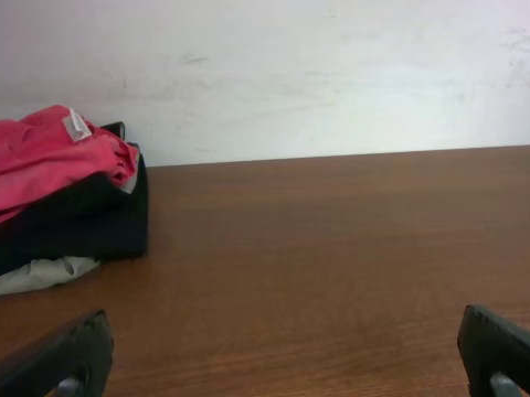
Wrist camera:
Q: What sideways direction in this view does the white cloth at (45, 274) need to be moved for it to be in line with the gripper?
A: Right
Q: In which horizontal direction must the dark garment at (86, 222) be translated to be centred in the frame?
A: Right
